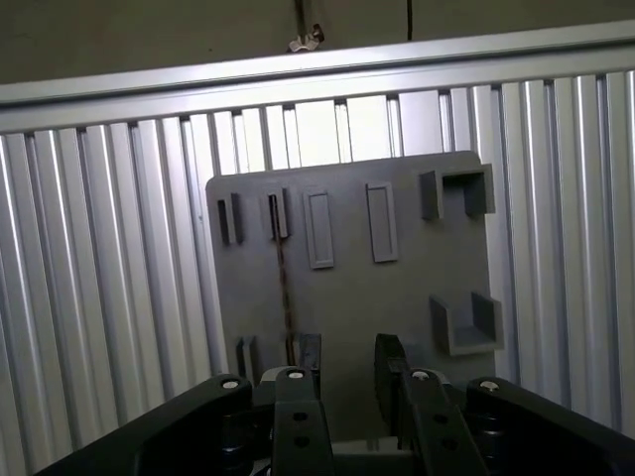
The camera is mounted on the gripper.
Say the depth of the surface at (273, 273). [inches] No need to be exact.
12 inches
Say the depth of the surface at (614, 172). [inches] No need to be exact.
12 inches
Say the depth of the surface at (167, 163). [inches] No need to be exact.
12 inches
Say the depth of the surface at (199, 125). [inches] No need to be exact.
12 inches
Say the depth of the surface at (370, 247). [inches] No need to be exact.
12 inches
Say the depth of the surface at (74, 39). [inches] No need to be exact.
28 inches
